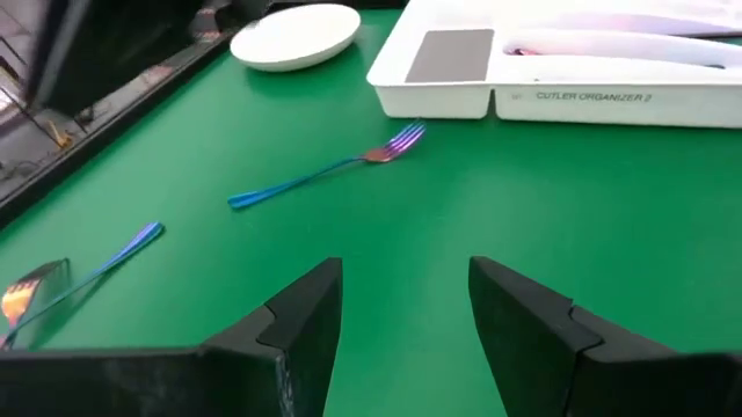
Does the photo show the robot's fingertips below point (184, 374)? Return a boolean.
false
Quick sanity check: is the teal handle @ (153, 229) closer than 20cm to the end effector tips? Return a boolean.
false
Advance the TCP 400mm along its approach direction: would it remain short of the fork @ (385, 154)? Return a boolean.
false
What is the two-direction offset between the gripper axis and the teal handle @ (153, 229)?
21.9cm to the left; 7.9cm down
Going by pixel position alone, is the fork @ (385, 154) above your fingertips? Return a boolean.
true
